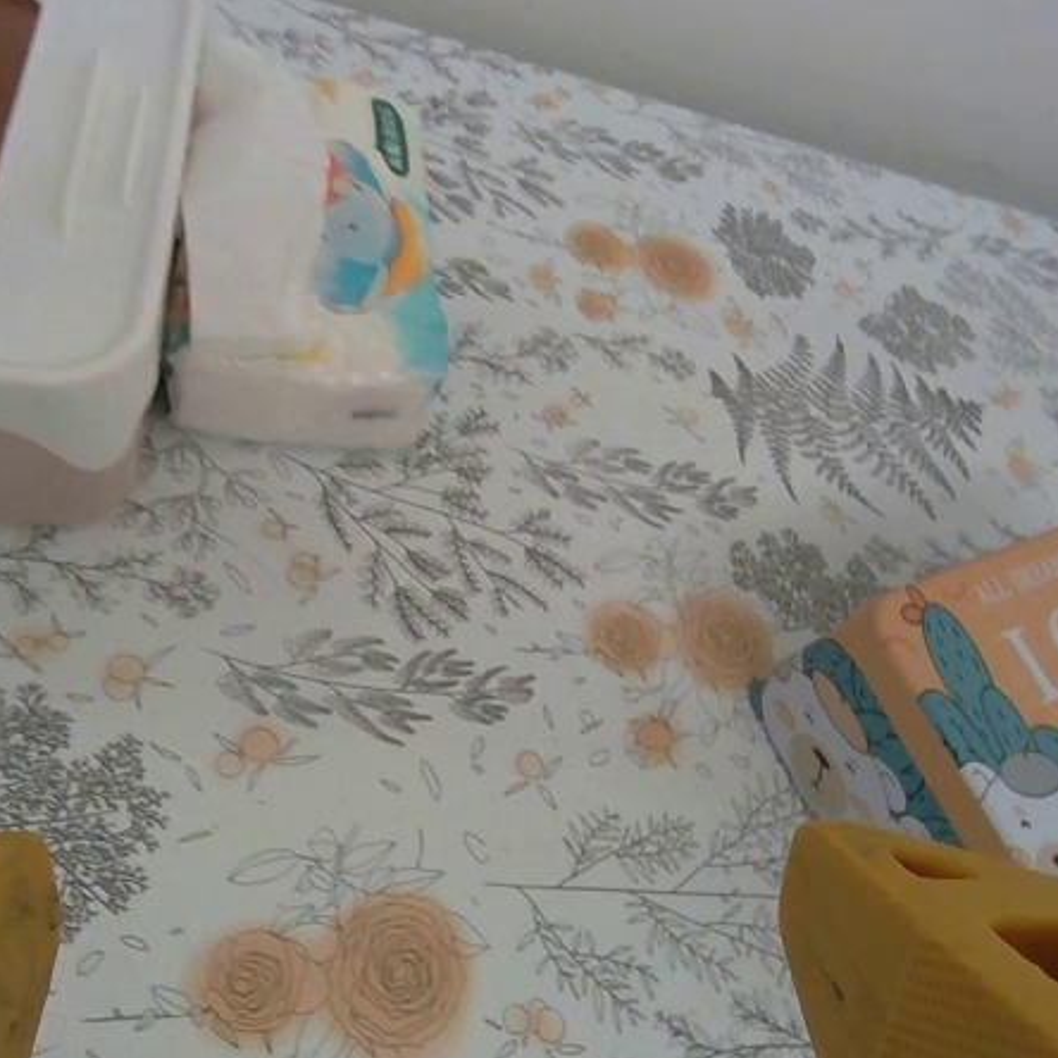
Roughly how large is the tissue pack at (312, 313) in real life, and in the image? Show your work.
True size ~ 13.0 cm
Endpoints: (302, 443), (329, 96)
Apparent size = sqrt((329 - 302)**2 + (443 - 96)**2) = 348 px
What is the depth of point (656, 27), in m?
0.525
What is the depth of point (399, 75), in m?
0.470
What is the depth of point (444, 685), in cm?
32.0
